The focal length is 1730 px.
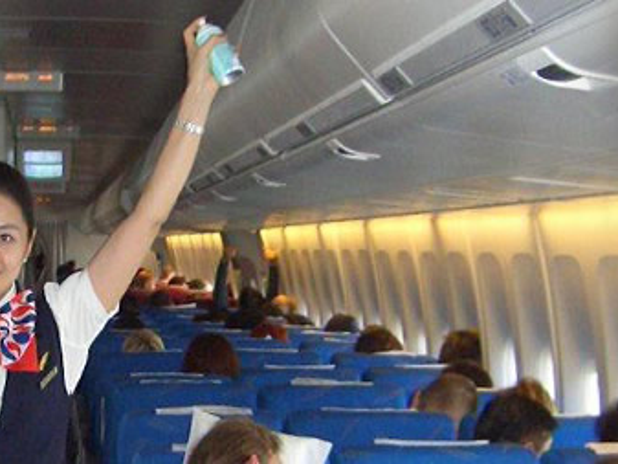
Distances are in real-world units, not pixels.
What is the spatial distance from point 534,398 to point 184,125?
5.08 meters

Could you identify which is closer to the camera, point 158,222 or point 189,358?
point 158,222

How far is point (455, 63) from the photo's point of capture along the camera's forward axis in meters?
5.35

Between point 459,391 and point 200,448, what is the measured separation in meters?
4.76

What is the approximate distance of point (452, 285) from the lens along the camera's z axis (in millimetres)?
17072

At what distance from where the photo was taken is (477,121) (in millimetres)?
6683

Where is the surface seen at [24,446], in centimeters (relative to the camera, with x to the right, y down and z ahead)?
(-47, 35, 282)

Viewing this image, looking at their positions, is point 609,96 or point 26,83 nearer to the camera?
point 609,96

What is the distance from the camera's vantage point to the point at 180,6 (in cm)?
1131

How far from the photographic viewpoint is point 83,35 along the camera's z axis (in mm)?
13058

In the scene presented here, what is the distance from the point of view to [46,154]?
22765 millimetres

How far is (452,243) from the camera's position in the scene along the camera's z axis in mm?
16427

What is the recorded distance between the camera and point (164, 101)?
18.3 m

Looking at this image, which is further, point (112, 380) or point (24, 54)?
point (24, 54)

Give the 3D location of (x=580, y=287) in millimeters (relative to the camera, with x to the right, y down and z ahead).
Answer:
(2073, 421, 13369)

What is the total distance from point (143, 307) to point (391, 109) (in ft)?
67.5

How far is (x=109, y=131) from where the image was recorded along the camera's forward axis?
894 inches

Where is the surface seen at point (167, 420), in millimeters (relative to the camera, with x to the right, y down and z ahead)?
(-620, 830, 7571)

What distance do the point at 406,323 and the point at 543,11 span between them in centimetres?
1582

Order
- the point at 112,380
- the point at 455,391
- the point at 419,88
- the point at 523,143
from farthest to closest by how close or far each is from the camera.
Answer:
the point at 112,380 → the point at 455,391 → the point at 523,143 → the point at 419,88

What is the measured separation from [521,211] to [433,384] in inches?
194

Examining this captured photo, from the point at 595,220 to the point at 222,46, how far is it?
9756mm

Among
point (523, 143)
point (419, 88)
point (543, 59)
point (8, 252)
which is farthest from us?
point (523, 143)
